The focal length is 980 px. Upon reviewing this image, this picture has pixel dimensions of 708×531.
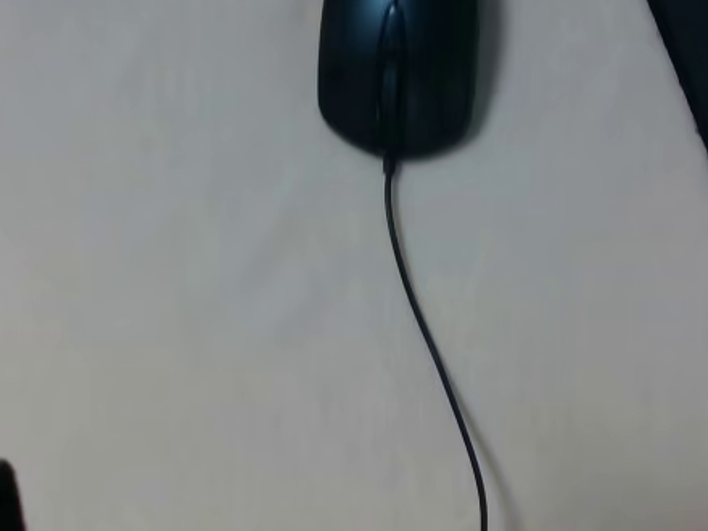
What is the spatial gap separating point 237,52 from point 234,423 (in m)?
0.146

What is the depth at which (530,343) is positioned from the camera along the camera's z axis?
36.2 centimetres

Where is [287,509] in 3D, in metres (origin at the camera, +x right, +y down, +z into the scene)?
(-0.025, 0.092, 0.370)

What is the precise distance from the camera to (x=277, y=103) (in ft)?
1.265

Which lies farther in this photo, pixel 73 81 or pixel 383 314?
pixel 73 81

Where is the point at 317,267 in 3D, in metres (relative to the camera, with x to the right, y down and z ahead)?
(-0.014, 0.001, 0.377)

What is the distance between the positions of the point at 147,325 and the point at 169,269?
2.4 centimetres

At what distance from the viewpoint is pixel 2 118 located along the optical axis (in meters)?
0.402

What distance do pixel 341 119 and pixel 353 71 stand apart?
0.062 ft

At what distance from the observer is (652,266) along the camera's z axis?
0.358 metres

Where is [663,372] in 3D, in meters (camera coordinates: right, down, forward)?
(0.112, 0.039, 0.354)

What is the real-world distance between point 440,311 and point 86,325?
0.139 metres

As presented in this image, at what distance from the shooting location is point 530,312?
363mm

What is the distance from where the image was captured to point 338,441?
1.212ft

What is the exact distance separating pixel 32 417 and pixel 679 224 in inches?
10.16

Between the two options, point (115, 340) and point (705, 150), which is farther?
point (115, 340)

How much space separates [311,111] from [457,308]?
0.096 m

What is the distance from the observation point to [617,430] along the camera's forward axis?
355 mm

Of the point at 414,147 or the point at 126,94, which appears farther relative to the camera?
the point at 126,94

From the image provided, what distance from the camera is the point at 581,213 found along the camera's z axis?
364mm

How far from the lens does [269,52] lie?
0.388 meters
